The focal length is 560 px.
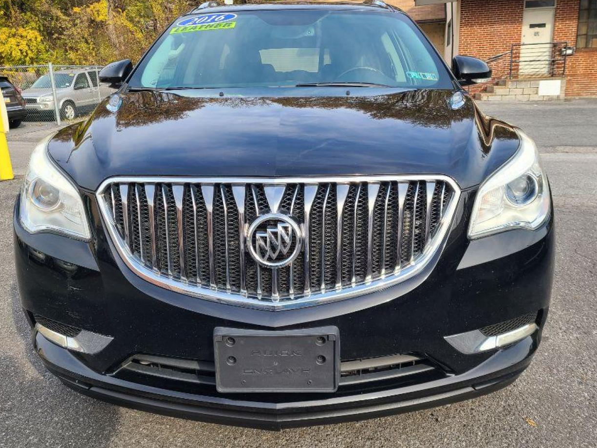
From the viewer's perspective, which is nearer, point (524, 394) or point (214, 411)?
point (214, 411)

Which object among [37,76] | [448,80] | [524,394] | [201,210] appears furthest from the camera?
[37,76]

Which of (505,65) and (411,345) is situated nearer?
(411,345)

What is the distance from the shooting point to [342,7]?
3.56 meters

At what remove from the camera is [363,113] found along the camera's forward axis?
225 centimetres

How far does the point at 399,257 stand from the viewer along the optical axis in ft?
5.87

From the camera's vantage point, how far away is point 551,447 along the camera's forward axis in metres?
2.12

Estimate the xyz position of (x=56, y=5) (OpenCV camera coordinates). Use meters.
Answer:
(-15.17, -13.70, 35.01)

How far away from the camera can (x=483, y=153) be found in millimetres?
1995

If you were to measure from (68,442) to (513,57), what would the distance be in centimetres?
2074

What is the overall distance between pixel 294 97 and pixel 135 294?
1.18 m

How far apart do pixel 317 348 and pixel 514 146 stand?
108 cm

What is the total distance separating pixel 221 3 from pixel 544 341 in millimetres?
3212

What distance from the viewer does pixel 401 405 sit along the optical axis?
6.01ft

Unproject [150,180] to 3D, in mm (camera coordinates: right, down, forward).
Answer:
(-472, -138, 1799)

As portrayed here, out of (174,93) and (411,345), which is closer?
(411,345)

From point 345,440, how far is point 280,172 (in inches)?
43.7

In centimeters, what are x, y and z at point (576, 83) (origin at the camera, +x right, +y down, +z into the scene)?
(981, -496, 1975)

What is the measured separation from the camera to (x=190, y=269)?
1.81 metres

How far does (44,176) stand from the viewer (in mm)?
2043

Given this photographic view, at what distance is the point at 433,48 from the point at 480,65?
32 cm

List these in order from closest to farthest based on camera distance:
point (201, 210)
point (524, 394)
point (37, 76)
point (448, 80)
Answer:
1. point (201, 210)
2. point (524, 394)
3. point (448, 80)
4. point (37, 76)

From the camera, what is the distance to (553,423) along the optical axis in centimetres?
225
